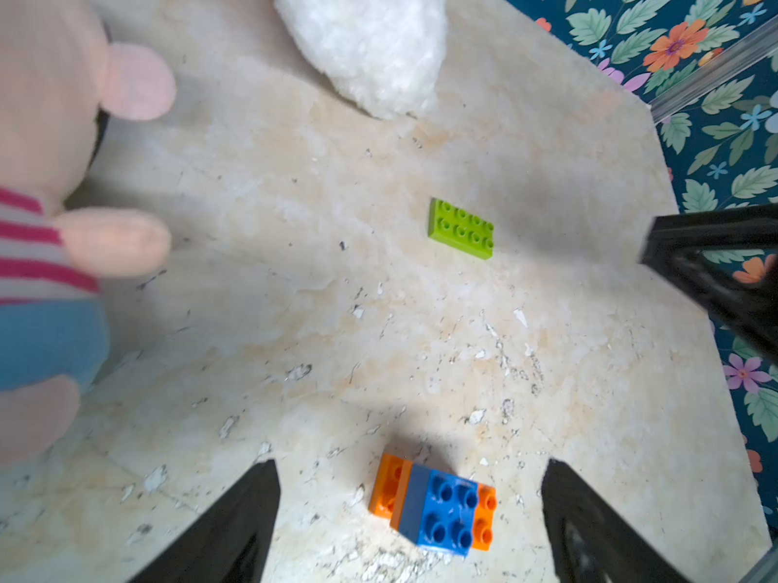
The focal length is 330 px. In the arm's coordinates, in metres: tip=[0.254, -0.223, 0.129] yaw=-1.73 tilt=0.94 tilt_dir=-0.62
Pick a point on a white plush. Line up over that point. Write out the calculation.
White plush: at (375, 43)
Where the gripper would land: (310, 449)
Offset right in the picture ~ -0.006 m, ignoring height (the point only appears right of the landing spot because of the viewpoint)
Offset up in the picture ~ 0.207 m
Picture right, in the arm's axes = (cos(yaw), sin(yaw)) = (cos(-1.73), sin(-1.73)) = (-0.159, -0.987)
Picture up, in the arm's axes = (-sin(yaw), cos(yaw)) = (0.987, -0.159)
Move = offset right * picture right + offset up * picture up = -0.006 * (-0.159, -0.987) + 0.207 * (0.987, -0.159) = (0.205, -0.027) m
Target = tip + move = (0.254, -0.223) + (0.205, -0.027) = (0.459, -0.250) m
Length of the move = sqrt(0.205**2 + (-0.027)**2) = 0.207 m
Lined up before moving (within 0.02 m)? 0.207 >= 0.02, so no
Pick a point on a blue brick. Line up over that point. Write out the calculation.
Blue brick: at (439, 505)
Where the gripper would land: (310, 449)
Offset right in the picture ~ 0.050 m
Offset up in the picture ~ -0.023 m
Picture right, in the arm's axes = (cos(yaw), sin(yaw)) = (cos(-1.73), sin(-1.73)) = (-0.159, -0.987)
Picture up, in the arm's axes = (-sin(yaw), cos(yaw)) = (0.987, -0.159)
Move = offset right * picture right + offset up * picture up = 0.050 * (-0.159, -0.987) + (-0.023) * (0.987, -0.159) = (-0.031, -0.046) m
Target = tip + move = (0.254, -0.223) + (-0.031, -0.046) = (0.223, -0.269) m
Length of the move = sqrt((-0.031)**2 + (-0.046)**2) = 0.055 m
Lined up before moving (within 0.02 m)? 0.055 >= 0.02, so no
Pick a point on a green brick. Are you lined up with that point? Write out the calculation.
Green brick: at (459, 229)
Where the gripper would land: (310, 449)
Offset right in the picture ~ 0.103 m
Offset up in the picture ~ 0.155 m
Picture right, in the arm's axes = (cos(yaw), sin(yaw)) = (cos(-1.73), sin(-1.73)) = (-0.159, -0.987)
Picture up, in the arm's axes = (-sin(yaw), cos(yaw)) = (0.987, -0.159)
Move = offset right * picture right + offset up * picture up = 0.103 * (-0.159, -0.987) + 0.155 * (0.987, -0.159) = (0.137, -0.126) m
Target = tip + move = (0.254, -0.223) + (0.137, -0.126) = (0.391, -0.349) m
Length of the move = sqrt(0.137**2 + (-0.126)**2) = 0.186 m
Lined up (within 0.02 m)? 0.186 >= 0.02, so no
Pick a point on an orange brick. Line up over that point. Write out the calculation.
Orange brick: at (488, 492)
Where the gripper would land: (310, 449)
Offset right in the picture ~ 0.097 m
Offset up in the picture ~ -0.025 m
Picture right, in the arm's axes = (cos(yaw), sin(yaw)) = (cos(-1.73), sin(-1.73)) = (-0.159, -0.987)
Picture up, in the arm's axes = (-sin(yaw), cos(yaw)) = (0.987, -0.159)
Move = offset right * picture right + offset up * picture up = 0.097 * (-0.159, -0.987) + (-0.025) * (0.987, -0.159) = (-0.040, -0.092) m
Target = tip + move = (0.254, -0.223) + (-0.040, -0.092) = (0.214, -0.315) m
Length of the move = sqrt((-0.040)**2 + (-0.092)**2) = 0.100 m
Lined up before moving (within 0.02 m)? 0.100 >= 0.02, so no
